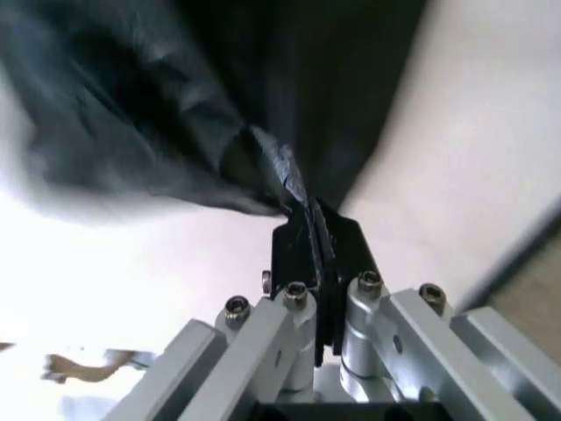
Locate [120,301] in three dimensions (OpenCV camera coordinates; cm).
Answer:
(-27.7, 11.7, 49.7)

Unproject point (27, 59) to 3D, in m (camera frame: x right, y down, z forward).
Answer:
(-0.208, -0.097, 0.233)

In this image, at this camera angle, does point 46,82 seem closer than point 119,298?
Yes

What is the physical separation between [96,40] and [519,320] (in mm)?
709

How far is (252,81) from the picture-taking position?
24.4 cm

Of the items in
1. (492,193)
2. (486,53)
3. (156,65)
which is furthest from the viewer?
(492,193)

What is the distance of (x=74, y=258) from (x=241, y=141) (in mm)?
338

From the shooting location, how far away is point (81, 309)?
49.8cm

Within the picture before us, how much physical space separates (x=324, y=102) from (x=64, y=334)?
583mm

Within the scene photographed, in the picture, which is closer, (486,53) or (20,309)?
(486,53)

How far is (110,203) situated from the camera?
1.167 feet

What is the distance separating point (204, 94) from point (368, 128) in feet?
0.544

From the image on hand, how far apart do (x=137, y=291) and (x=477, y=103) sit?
54.7 centimetres

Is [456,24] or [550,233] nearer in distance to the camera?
[456,24]

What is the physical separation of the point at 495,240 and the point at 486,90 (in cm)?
24.6

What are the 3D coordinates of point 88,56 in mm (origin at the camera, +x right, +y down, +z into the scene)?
(-155, -97, 229)

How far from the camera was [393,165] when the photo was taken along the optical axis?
0.378 meters

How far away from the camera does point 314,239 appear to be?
0.117m

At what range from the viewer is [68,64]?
23.2cm

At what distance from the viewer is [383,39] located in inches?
9.61

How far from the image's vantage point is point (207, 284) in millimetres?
492

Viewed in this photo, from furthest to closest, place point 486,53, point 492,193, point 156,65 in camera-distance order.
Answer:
point 492,193 > point 486,53 > point 156,65

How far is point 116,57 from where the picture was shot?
22.9cm
